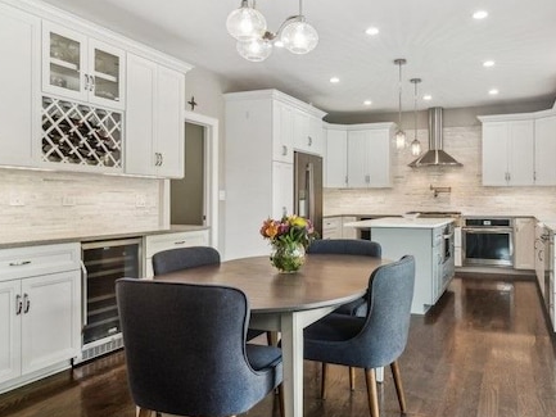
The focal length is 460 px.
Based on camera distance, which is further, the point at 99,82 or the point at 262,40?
the point at 99,82

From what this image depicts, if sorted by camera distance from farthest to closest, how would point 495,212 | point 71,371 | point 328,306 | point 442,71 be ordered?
point 495,212, point 442,71, point 71,371, point 328,306

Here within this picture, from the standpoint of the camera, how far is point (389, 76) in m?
5.53

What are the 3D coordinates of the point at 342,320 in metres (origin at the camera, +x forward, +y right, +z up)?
(2.41, 0.35, -0.60)

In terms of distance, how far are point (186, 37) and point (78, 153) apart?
5.01 ft

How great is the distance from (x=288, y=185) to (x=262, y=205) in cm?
53

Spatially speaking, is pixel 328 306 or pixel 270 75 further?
pixel 270 75

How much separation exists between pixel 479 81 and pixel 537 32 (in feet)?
5.58

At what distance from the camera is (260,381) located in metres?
1.70

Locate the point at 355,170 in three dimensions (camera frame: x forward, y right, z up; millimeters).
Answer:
(7761, 1337, 661)

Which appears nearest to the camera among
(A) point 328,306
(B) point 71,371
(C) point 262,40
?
(A) point 328,306

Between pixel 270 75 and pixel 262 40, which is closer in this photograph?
pixel 262 40

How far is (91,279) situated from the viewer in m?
3.46

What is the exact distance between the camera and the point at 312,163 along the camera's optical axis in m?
6.46

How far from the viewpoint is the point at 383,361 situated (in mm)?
2040

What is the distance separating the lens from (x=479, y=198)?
23.6ft

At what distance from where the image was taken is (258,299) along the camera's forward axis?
68.5 inches

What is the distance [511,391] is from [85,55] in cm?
381

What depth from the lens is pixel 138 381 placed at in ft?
5.64

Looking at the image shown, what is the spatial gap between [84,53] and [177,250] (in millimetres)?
2036

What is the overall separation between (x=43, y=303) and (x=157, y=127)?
1877 millimetres

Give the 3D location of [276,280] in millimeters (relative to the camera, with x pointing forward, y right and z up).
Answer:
(2134, 0, -334)

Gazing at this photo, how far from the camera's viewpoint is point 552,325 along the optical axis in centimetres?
373
